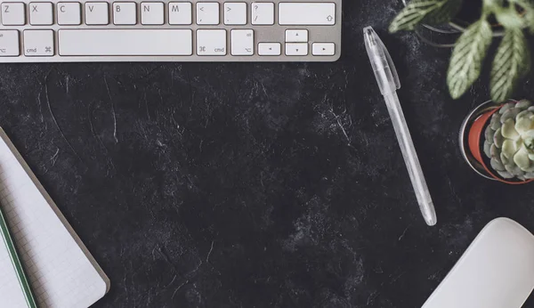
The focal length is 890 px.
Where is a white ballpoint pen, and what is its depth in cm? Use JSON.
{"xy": [399, 119], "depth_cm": 62.5}
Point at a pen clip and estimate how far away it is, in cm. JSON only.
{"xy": [390, 63], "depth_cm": 62.4}
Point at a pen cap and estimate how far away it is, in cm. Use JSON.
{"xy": [381, 62], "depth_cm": 61.7}
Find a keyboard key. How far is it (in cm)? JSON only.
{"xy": [124, 43], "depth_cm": 61.8}
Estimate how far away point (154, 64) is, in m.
0.632
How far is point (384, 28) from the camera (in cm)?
62.8
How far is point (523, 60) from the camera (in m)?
0.511
